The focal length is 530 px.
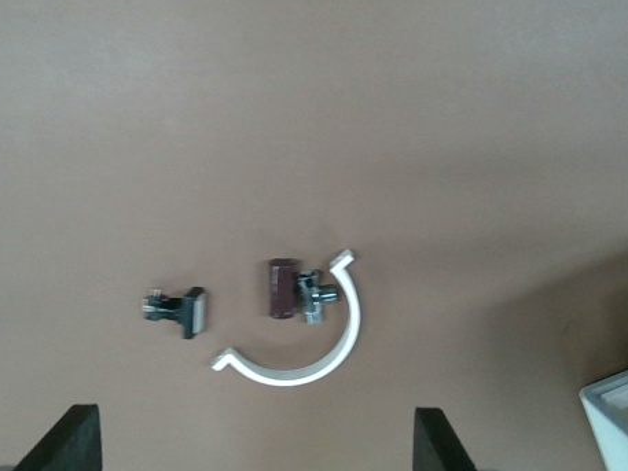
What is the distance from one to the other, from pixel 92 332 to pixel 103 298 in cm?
4.5

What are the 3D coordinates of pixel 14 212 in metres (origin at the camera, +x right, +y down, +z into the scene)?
(-0.323, -0.025, 0.557)

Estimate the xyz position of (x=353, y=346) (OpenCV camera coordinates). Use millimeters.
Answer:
(45, 127, 611)

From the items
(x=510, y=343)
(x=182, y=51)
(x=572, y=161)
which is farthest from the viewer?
(x=510, y=343)

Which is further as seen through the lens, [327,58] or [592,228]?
[592,228]

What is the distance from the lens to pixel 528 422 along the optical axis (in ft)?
2.116

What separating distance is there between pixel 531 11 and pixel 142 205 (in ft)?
1.453

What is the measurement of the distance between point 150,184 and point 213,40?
0.162 meters

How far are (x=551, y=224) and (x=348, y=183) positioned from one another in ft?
0.745

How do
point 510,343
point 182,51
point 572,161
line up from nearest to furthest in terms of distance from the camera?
point 182,51
point 572,161
point 510,343

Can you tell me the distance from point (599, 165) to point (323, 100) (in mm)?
302

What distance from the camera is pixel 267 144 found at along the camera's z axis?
0.553 metres

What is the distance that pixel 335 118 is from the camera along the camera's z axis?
551mm

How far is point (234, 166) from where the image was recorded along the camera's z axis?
557mm

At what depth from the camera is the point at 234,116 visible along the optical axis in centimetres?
54.5

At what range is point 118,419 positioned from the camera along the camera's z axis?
2.033ft

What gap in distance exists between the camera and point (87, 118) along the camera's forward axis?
0.538 m

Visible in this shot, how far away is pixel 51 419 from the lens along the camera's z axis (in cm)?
61.6

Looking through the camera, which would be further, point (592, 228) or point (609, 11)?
point (592, 228)

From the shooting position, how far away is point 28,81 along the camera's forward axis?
527 mm

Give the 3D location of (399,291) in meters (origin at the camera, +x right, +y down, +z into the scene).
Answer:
(0.094, 0.063, 0.598)

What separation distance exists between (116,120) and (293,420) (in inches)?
15.52

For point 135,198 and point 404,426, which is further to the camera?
point 404,426
